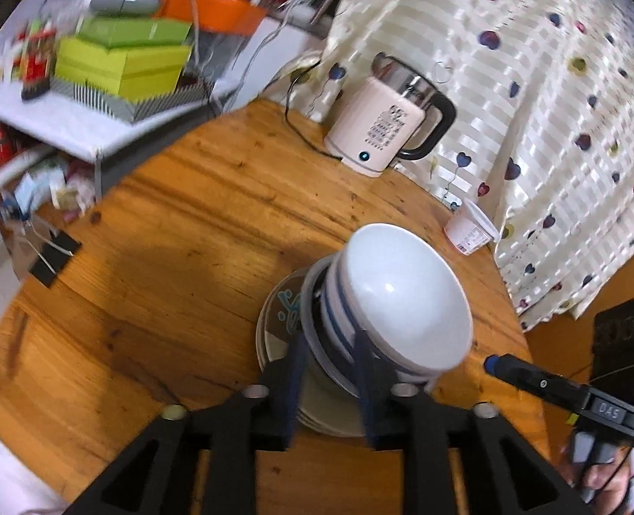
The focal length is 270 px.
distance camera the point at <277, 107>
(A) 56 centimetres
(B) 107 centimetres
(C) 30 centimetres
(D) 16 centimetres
A
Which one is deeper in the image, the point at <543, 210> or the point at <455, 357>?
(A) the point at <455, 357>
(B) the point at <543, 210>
B
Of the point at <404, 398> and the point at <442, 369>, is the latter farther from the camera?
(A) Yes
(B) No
A
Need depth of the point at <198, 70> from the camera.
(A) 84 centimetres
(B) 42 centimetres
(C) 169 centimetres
B
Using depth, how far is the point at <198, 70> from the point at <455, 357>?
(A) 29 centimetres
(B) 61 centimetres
B
